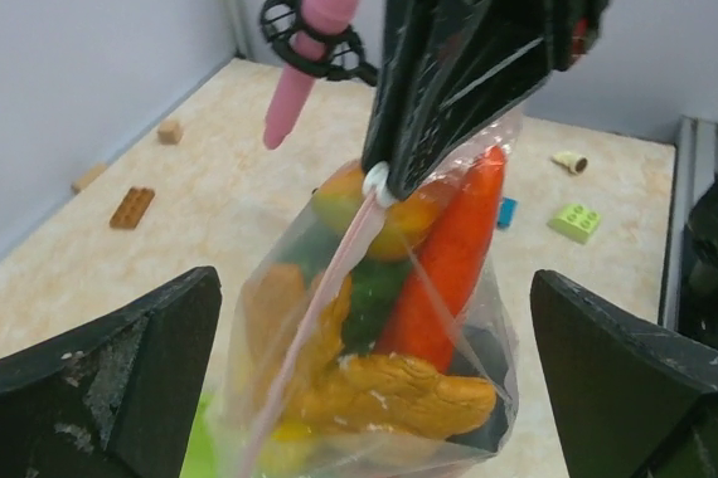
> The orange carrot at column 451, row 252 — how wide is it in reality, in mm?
about 30 millimetres
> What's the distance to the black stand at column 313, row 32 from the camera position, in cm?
about 46.0 centimetres
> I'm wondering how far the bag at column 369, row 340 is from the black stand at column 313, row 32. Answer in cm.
about 29.6 centimetres
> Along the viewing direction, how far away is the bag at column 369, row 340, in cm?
about 26.4 centimetres
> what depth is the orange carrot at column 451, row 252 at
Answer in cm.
about 24.4 centimetres
